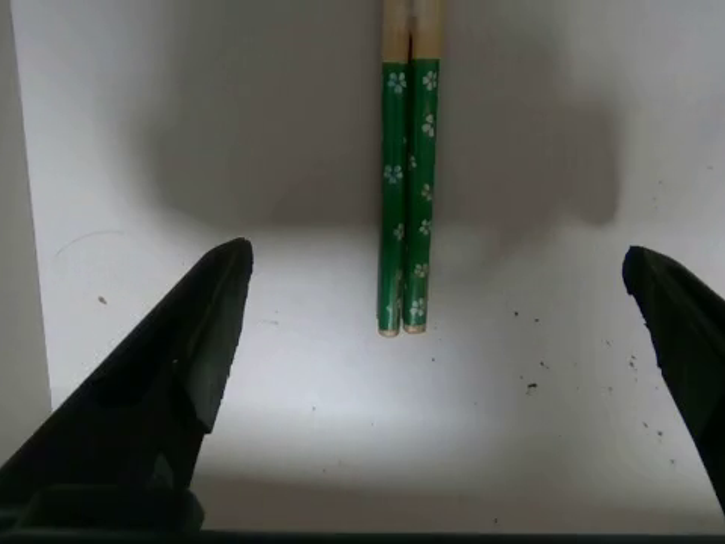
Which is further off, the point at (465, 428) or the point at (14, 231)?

The point at (465, 428).

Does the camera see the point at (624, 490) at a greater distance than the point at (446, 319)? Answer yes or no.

Yes.

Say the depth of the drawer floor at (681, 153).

13.6 centimetres.

